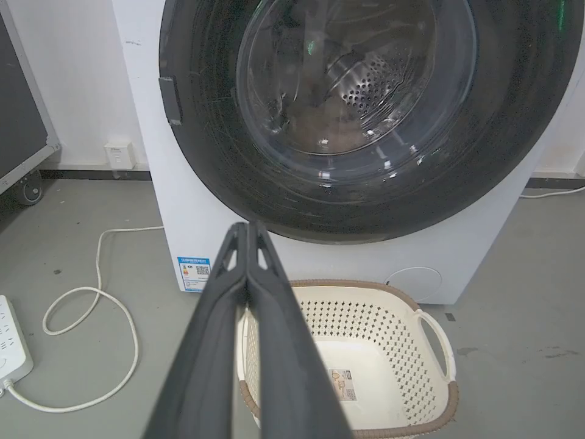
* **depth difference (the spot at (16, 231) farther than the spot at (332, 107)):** 15.4 inches
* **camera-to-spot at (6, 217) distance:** 35.7 inches
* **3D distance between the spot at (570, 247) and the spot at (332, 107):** 35.0 inches
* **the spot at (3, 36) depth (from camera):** 29.0 inches
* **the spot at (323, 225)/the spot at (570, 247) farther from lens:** The spot at (570, 247)
